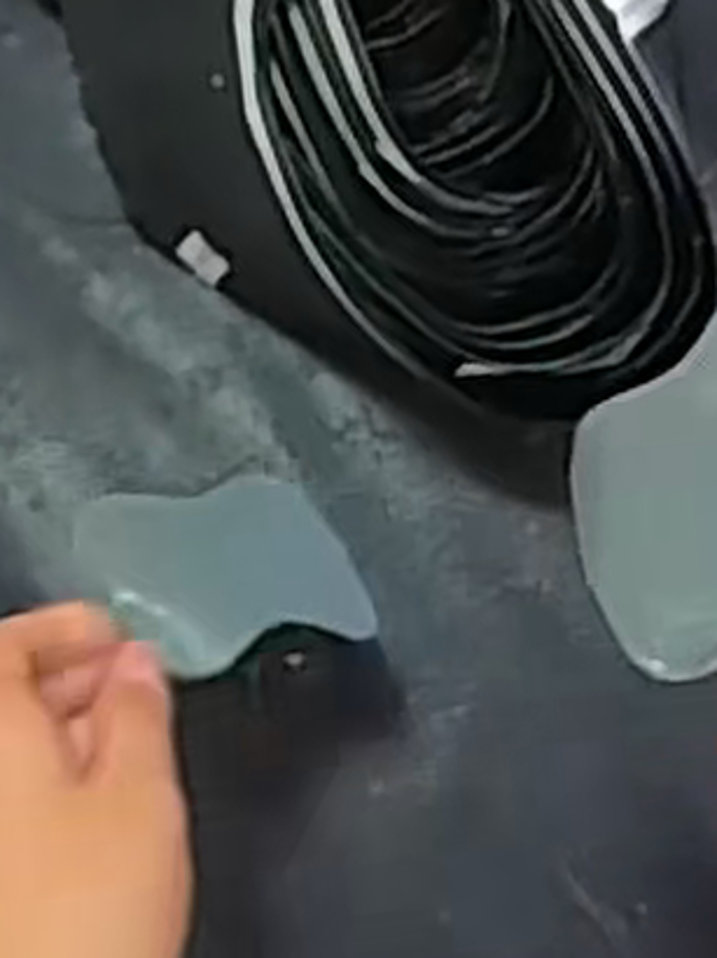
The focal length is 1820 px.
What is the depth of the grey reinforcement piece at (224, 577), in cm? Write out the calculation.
Edges: (85, 589), (333, 531)
True size ≈ 6.8 cm
Size in pixels = √((333 − 85)² + (589 − 531)²) = 255 px
Distance = focal length × true size ÷ size in pixels = 1820 × 6.8 ÷ 255 = 48.5 cm
